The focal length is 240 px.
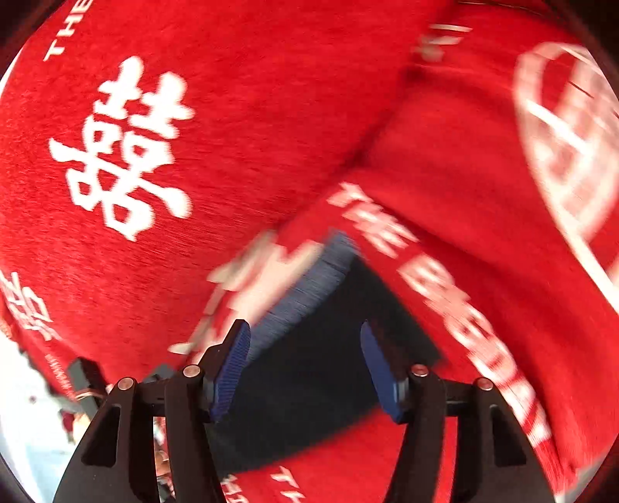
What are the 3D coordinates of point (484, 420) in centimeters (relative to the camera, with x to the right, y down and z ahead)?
(5.7, 5.1, 4.9)

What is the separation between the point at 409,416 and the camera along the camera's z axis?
6.0 cm

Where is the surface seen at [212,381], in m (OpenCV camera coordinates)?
(-0.035, 0.042, 0.072)

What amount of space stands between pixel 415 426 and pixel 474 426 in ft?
0.078

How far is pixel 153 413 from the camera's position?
2.38 inches

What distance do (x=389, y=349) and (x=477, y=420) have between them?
0.153 feet

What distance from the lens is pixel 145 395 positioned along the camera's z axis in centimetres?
6.4

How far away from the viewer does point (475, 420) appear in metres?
0.051

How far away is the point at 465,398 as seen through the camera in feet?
0.200

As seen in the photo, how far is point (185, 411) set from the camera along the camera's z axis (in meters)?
0.058

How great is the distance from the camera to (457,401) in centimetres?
6.1

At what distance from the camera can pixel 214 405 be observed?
0.067 meters

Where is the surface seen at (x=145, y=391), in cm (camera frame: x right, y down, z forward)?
(-6.5, 4.9, 6.6)

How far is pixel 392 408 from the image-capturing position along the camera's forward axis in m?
0.068
